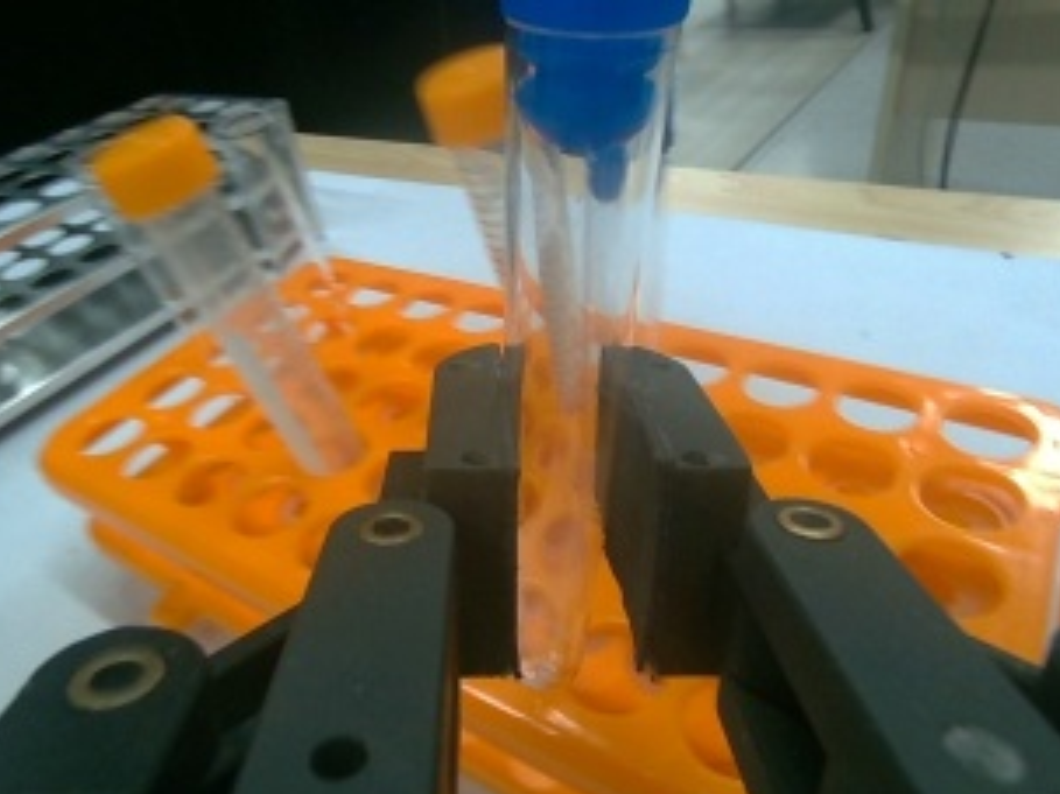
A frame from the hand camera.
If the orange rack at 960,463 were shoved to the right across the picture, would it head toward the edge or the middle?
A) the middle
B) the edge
B) the edge
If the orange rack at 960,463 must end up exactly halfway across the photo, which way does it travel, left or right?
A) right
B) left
B) left
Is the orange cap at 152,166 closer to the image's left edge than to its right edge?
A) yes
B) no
A) yes
